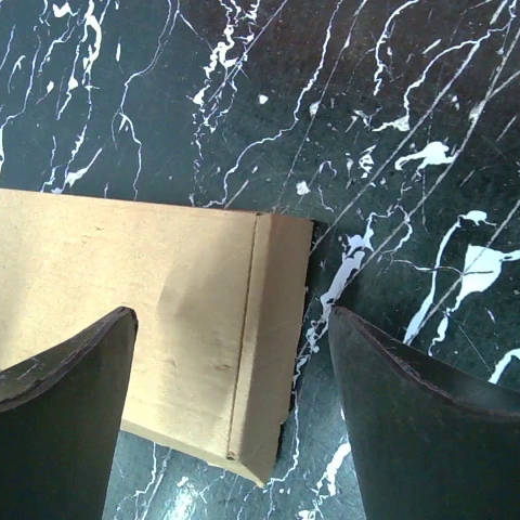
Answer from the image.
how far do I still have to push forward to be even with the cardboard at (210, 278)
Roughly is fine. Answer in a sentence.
The forward offset of the cardboard at (210, 278) from the gripper's fingertips along the tool axis is 15 millimetres.
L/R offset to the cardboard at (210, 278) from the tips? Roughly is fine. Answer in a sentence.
The lateral move that lines the hand up with the cardboard at (210, 278) is 8 millimetres left.
